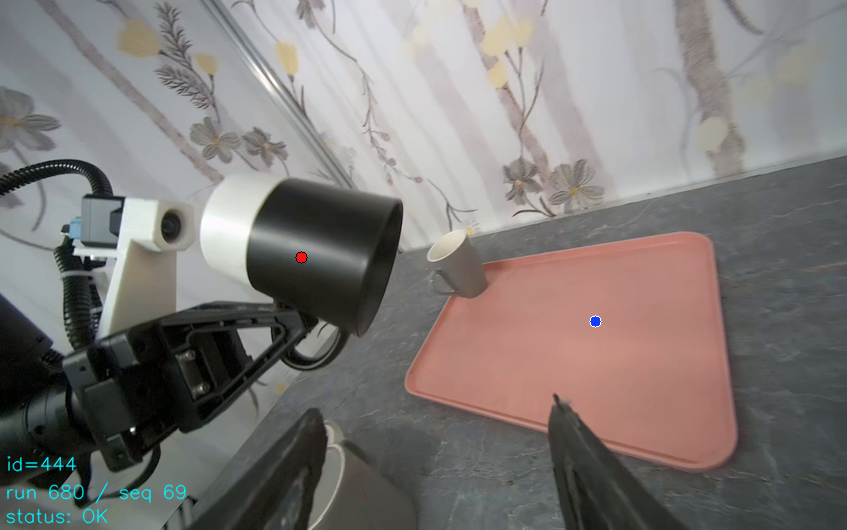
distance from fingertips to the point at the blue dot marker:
13.3 inches.
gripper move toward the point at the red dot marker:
2.7 inches left, 0.5 inches up, 3.2 inches forward.
